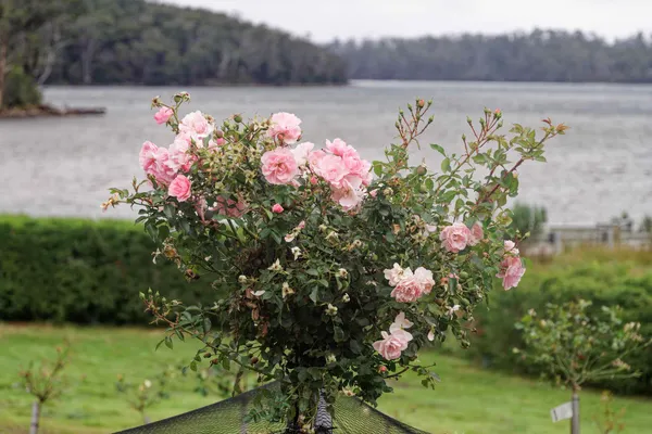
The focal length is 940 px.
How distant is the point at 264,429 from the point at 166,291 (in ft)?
31.7

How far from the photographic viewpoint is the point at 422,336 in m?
2.46

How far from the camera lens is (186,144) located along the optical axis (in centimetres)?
237

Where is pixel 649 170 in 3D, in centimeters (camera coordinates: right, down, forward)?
(2024, -289, 5894)

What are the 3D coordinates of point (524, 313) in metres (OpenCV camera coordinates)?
(2.12, 1.03, 10.04)

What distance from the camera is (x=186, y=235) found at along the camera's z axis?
2502 millimetres

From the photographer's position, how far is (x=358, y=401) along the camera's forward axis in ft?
9.39

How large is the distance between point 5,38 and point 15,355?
64538 millimetres

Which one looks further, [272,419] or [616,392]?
[616,392]

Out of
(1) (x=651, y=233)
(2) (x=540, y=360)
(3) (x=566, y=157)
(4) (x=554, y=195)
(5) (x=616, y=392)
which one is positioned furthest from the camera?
(3) (x=566, y=157)

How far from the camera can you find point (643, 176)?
55.6 m

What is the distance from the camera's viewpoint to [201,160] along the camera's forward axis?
235cm

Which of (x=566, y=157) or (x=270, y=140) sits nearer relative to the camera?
(x=270, y=140)

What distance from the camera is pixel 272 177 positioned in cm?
233

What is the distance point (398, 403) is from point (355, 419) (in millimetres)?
6081

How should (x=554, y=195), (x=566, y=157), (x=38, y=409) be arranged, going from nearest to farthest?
(x=38, y=409)
(x=554, y=195)
(x=566, y=157)

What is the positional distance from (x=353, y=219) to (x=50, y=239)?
1030cm

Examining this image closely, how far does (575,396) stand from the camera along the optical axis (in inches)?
200

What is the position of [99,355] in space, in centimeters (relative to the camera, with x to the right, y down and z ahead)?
(-258, 158, 1073)

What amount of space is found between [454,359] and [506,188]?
864 centimetres

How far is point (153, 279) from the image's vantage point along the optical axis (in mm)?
12039

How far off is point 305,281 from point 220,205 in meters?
0.31

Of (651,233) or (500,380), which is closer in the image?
(500,380)
